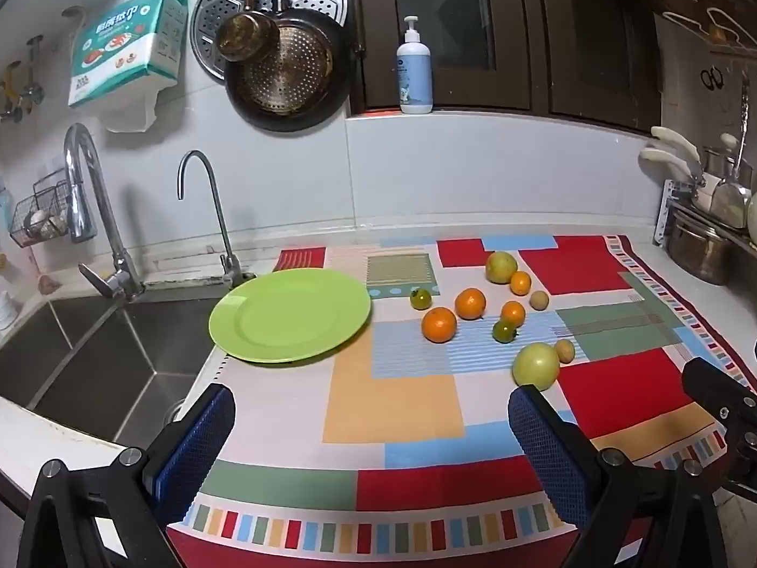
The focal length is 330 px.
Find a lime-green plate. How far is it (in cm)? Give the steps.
Pixel: (289, 313)
Edges: (210, 332), (370, 298)
Apparent size = √((370 − 210)² + (332 − 298)²) = 164 px
Physical size ≈ 22.1 cm
Distance from the camera = focal length × physical size / apparent size = 330 × 22.1 / 164 = 44.5 cm
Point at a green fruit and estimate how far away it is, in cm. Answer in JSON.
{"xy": [535, 365], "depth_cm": 28.9}
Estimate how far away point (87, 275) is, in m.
0.489
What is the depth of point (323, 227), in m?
0.626
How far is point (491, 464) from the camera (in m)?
0.241
